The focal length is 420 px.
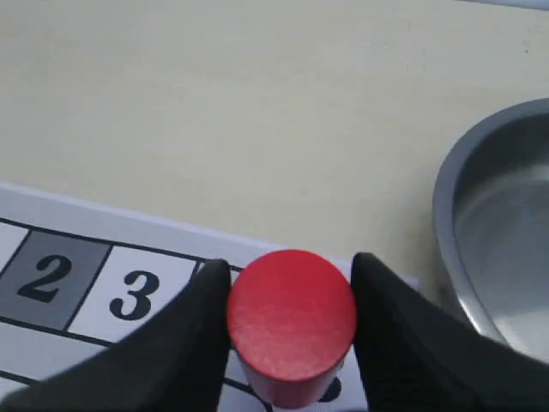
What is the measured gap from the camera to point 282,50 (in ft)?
1.058

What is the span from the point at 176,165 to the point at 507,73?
237 millimetres

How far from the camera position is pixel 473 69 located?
11.93 inches

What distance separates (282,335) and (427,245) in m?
0.133

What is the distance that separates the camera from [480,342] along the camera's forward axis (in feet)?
0.231

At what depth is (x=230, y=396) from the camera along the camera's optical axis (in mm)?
170

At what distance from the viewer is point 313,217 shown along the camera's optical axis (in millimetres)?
225

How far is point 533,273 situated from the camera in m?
0.201

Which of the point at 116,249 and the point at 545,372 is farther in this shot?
the point at 116,249

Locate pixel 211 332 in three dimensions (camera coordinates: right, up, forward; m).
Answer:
(-0.014, -0.031, 0.093)

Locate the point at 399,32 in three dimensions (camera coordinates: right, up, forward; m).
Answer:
(0.099, 0.123, 0.335)

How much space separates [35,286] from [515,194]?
24.7 centimetres

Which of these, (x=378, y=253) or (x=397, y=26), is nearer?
(x=378, y=253)

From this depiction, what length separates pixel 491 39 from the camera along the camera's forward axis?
1.067 feet

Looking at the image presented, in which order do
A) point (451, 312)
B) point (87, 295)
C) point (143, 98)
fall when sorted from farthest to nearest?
point (143, 98)
point (87, 295)
point (451, 312)

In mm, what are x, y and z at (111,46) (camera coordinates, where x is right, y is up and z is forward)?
(-124, 110, 328)

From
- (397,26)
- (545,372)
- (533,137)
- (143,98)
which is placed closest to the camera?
(545,372)

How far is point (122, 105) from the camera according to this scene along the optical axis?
0.933 feet

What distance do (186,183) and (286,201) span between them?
58 mm

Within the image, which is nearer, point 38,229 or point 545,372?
point 545,372

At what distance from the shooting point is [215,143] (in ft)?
0.855

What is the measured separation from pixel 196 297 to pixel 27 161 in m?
0.210

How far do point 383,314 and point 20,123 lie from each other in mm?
273
